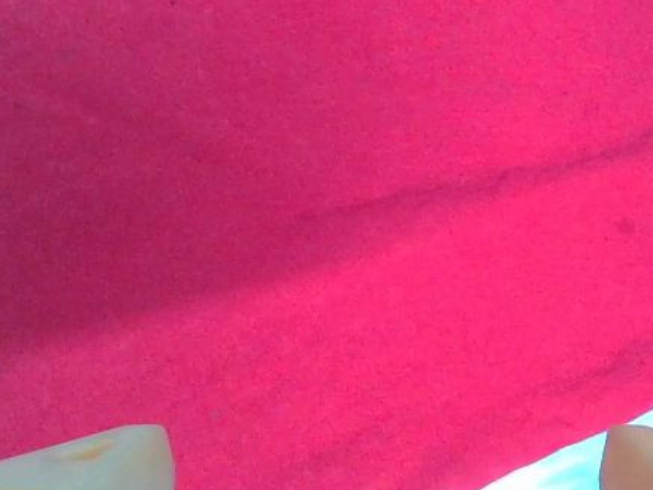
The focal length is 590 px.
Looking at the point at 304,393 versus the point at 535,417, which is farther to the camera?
the point at 535,417

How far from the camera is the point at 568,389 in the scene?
0.709ft

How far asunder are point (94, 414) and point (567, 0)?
231mm

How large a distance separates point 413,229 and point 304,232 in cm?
3.9

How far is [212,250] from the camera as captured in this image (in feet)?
0.60

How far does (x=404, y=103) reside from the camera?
20.8 cm

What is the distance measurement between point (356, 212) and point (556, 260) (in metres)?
0.08

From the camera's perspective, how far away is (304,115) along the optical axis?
197 mm

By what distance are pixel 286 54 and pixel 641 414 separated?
19.4 cm

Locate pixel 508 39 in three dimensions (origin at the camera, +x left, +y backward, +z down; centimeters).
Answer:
(-7.1, -22.3, -8.1)

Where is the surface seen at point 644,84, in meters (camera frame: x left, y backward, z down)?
(-0.138, -0.242, -0.070)

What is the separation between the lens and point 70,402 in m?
0.17

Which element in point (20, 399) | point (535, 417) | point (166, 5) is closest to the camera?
point (20, 399)

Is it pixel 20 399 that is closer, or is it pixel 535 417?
pixel 20 399

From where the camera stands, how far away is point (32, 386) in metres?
0.17

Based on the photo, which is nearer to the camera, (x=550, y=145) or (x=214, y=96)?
(x=214, y=96)

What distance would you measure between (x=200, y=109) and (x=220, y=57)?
19mm

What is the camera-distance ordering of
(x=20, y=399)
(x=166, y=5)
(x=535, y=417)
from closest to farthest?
(x=20, y=399) → (x=166, y=5) → (x=535, y=417)

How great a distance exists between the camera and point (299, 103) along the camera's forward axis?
0.645ft

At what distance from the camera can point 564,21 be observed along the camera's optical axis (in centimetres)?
23.2

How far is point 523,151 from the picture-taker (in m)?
0.22

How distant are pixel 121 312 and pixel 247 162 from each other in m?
0.06

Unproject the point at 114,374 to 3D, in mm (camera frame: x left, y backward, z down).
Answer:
(60, -173, 37)
